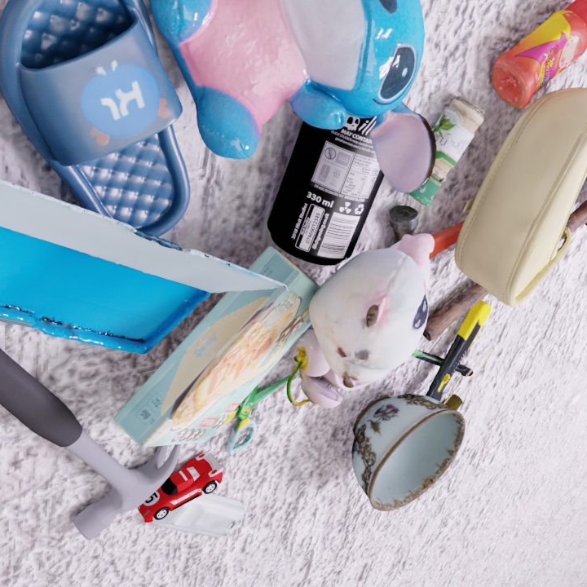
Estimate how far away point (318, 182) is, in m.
0.601
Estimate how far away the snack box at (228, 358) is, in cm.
67.7
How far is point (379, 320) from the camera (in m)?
0.647
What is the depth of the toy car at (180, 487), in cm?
77.1
